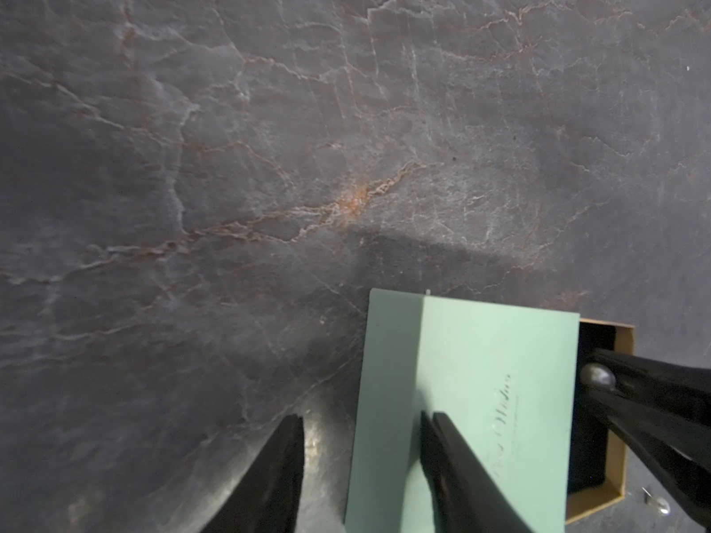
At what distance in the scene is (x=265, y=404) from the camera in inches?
4.24

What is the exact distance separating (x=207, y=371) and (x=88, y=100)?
0.082 metres

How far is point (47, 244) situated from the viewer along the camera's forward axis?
0.081m

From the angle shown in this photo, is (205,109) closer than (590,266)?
Yes

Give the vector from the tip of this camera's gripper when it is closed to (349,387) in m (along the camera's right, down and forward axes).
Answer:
(-0.003, -0.003, 0.027)

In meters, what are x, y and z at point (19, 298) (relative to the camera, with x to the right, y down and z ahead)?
(-0.088, 0.008, 0.079)

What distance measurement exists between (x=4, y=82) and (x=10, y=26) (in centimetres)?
1.4

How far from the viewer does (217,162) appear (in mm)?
100

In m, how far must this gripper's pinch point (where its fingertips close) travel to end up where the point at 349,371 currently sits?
0.028

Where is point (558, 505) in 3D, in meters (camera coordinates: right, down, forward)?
(0.079, 0.087, 0.117)

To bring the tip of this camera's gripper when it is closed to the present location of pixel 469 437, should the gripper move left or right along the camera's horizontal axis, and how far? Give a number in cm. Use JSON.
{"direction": "right", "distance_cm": 3.7}

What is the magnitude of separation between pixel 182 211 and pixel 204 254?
0.046 feet

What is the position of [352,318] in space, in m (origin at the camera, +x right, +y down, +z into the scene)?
(-0.001, 0.020, 0.123)

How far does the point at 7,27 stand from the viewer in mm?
77

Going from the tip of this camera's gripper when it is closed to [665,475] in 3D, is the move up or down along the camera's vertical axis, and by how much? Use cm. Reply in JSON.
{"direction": "down", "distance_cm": 3.5}

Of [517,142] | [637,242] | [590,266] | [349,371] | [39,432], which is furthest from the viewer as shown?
[637,242]

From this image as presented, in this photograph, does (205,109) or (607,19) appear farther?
(607,19)

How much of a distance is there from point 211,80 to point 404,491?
13.6cm

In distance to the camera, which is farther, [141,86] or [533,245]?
[533,245]

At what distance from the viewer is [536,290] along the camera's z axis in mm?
179

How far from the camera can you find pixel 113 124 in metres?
0.087

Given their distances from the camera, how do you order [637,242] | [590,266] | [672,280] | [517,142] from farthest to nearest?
1. [672,280]
2. [637,242]
3. [590,266]
4. [517,142]

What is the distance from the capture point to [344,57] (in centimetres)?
12.0

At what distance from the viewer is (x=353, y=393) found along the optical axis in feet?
0.406

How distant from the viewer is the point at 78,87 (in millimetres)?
83

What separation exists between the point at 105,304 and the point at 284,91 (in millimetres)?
87

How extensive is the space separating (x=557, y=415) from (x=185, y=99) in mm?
173
